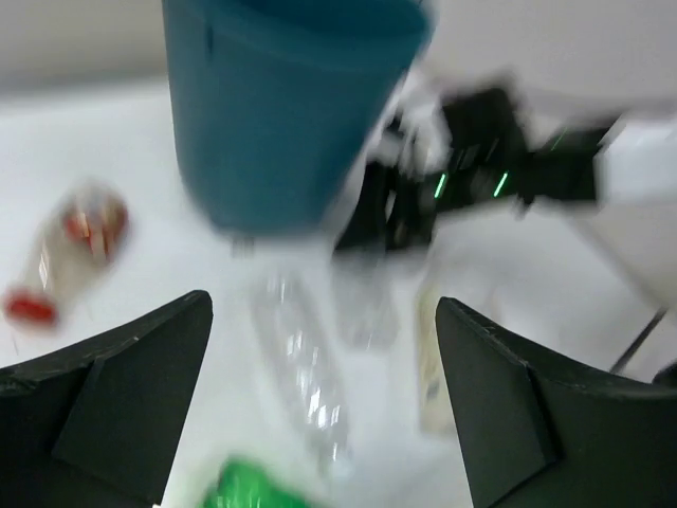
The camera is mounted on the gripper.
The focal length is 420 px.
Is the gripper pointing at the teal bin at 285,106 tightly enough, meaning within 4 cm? no
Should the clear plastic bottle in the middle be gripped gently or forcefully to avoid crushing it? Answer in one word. Gently
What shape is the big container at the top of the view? It is a rounded tub that narrows toward its base.
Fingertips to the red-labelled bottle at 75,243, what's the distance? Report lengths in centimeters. 36
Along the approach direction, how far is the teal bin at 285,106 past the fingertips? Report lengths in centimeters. 22
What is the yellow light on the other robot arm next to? The lights on the other arm are green, not yellow, and they sit on its dark gripper section.
